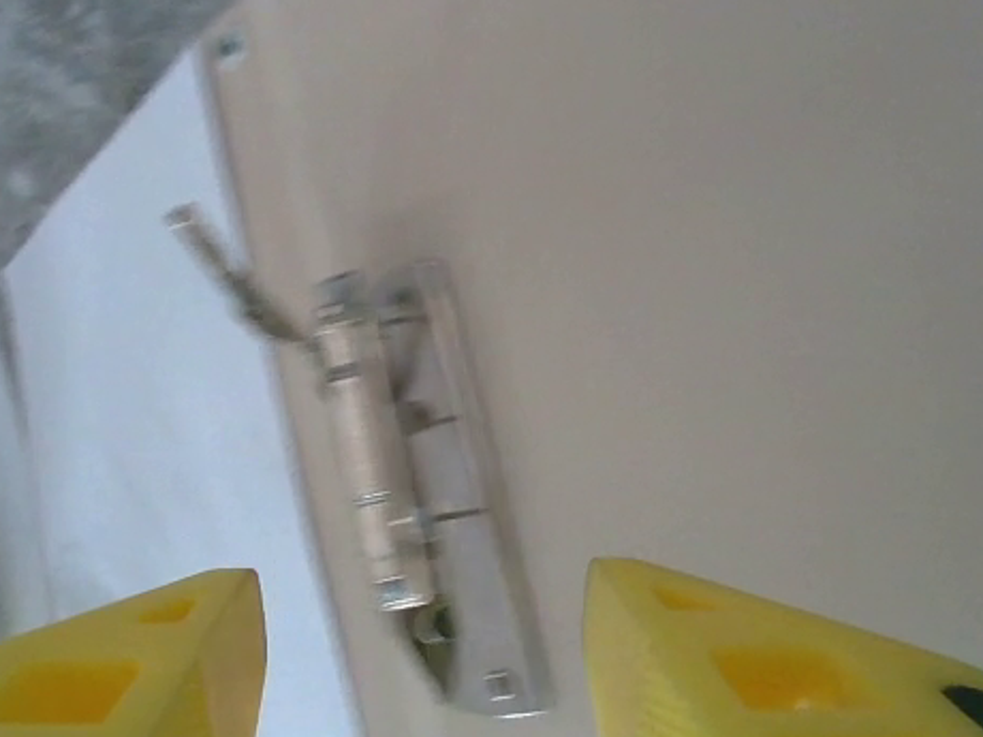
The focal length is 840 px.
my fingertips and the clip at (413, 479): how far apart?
11 cm.
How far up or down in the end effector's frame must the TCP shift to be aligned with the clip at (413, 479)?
Down: 6 cm.
